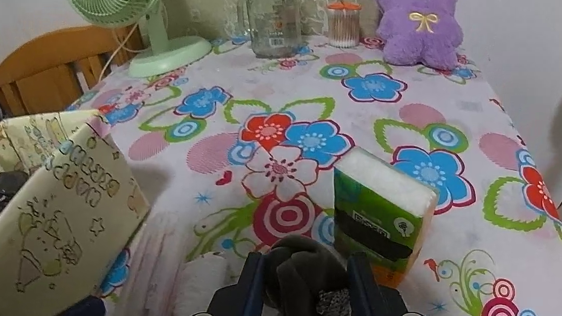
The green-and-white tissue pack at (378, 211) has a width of 5.3 cm.
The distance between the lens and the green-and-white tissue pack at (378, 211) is 14.4 cm.
